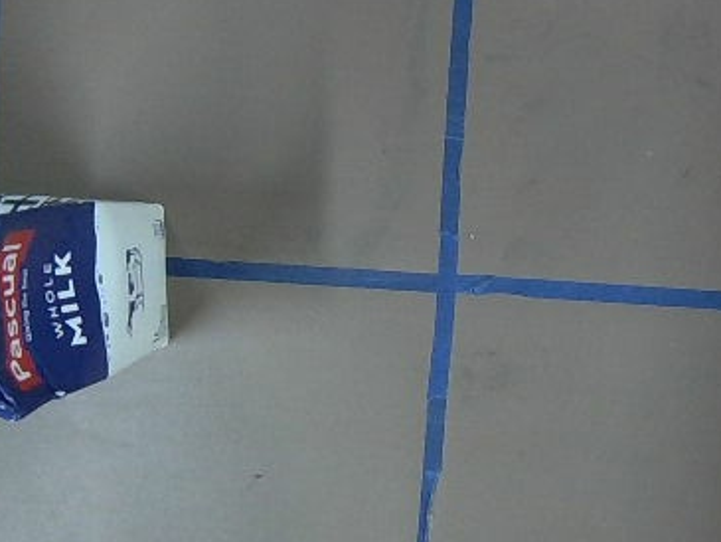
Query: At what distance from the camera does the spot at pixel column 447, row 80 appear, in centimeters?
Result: About 48.0 centimeters from the camera.
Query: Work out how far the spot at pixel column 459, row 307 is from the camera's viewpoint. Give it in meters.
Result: Around 0.487 meters.
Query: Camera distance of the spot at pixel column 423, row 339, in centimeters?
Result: It's about 48.8 centimeters away.
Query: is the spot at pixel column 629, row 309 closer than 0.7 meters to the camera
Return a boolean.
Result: True
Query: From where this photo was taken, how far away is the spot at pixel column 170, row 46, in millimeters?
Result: Roughly 486 millimeters from the viewpoint.
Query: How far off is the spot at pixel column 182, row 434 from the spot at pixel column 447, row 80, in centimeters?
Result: Just about 23.3 centimeters.
